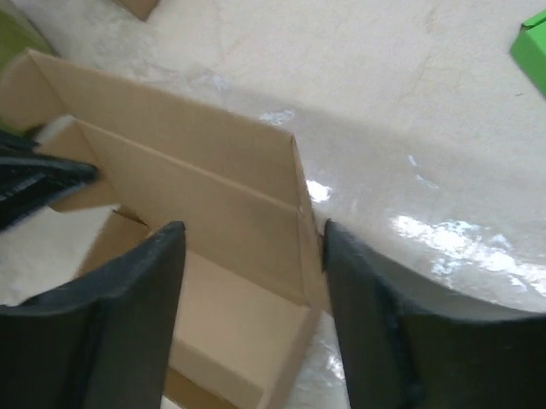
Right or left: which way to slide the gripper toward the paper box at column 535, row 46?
right

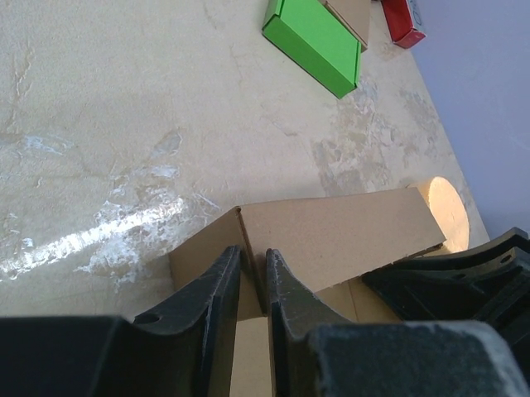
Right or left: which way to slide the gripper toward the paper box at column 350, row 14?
right

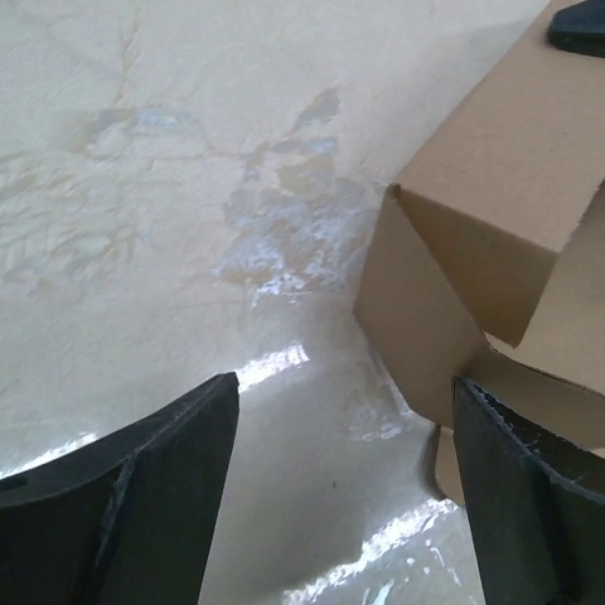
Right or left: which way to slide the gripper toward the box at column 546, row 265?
right

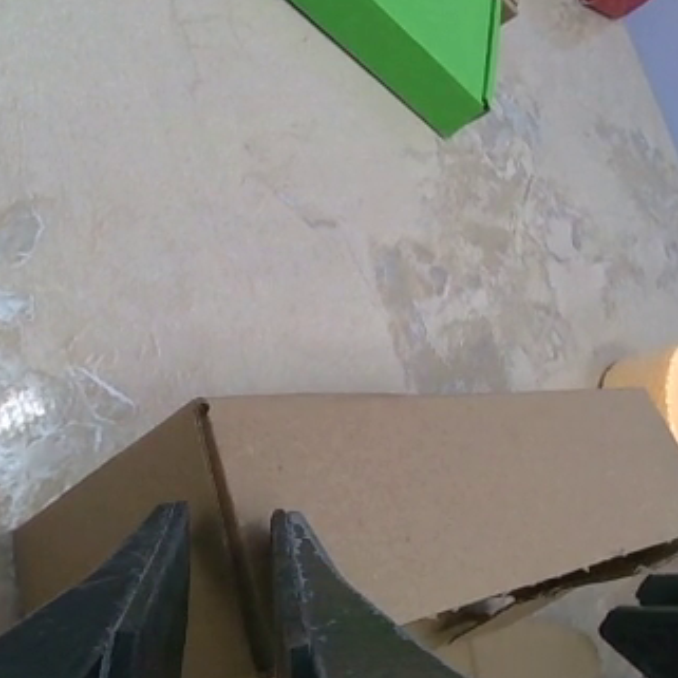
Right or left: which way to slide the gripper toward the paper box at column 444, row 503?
right

